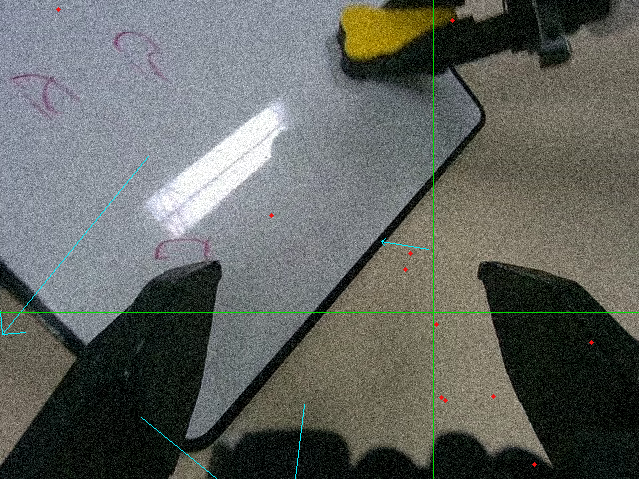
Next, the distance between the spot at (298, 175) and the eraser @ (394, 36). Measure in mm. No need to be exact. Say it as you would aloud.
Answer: ninety-four millimetres
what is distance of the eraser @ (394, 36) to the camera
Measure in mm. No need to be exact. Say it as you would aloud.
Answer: two hundred twelve millimetres
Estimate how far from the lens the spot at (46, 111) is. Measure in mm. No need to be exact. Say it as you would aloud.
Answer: one hundred fifty-four millimetres
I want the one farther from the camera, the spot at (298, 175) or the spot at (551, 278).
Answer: the spot at (298, 175)
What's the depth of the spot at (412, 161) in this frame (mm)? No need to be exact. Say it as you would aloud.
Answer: two hundred thirty-six millimetres
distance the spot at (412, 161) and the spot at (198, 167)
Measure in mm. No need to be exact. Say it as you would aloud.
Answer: one hundred twenty-six millimetres
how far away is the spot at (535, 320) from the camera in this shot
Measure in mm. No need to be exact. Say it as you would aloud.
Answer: seventy-nine millimetres
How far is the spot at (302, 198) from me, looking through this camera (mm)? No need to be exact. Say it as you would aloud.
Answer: one hundred ninety-eight millimetres
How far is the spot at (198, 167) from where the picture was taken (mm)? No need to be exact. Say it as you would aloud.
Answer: one hundred seventy-eight millimetres
